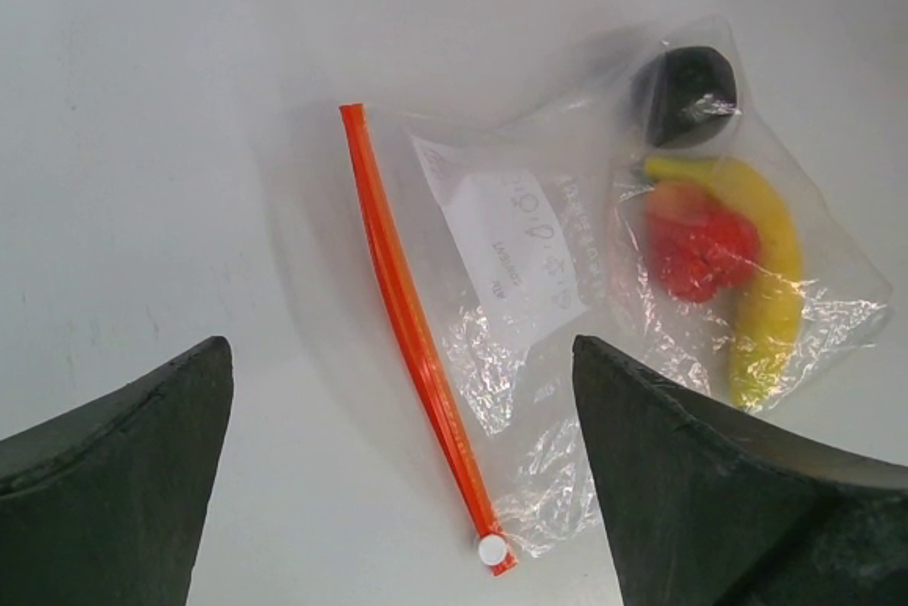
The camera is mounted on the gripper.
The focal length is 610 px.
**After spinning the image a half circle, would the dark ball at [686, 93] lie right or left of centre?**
left

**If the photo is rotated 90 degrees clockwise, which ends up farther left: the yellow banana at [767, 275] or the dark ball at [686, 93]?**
the yellow banana

